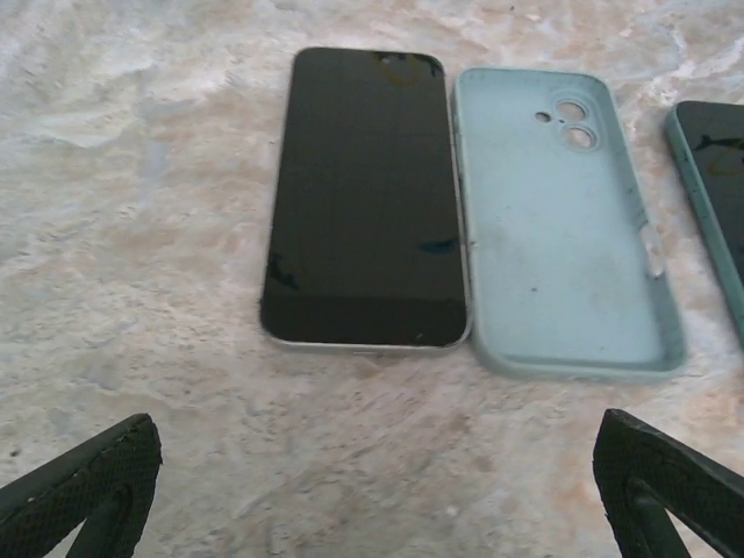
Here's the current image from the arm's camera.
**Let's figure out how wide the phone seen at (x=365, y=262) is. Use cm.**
6.9 cm

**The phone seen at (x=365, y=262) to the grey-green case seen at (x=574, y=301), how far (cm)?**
7.6 cm

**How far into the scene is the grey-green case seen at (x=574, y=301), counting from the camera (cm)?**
16.3 cm

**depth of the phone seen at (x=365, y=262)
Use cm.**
15.9 cm

